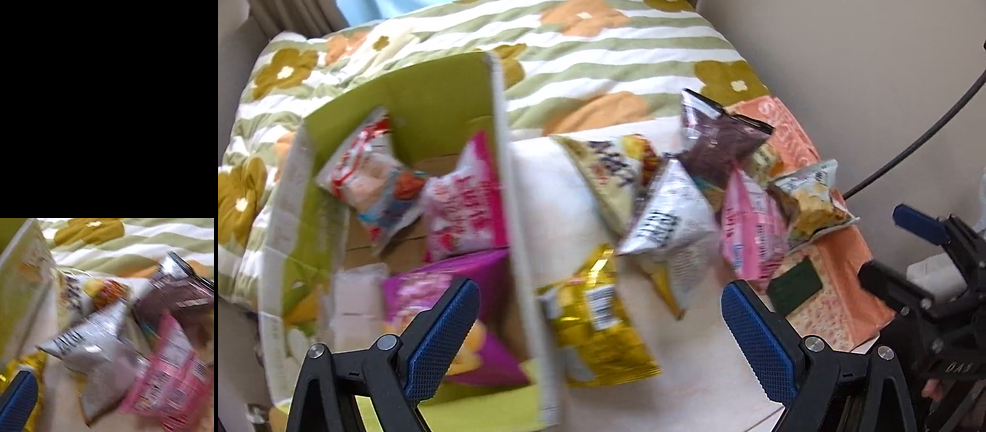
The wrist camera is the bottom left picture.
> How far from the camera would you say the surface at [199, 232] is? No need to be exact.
74cm
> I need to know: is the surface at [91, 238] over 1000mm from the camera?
No
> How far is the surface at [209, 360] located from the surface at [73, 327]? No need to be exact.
18cm
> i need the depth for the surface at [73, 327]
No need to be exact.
30cm
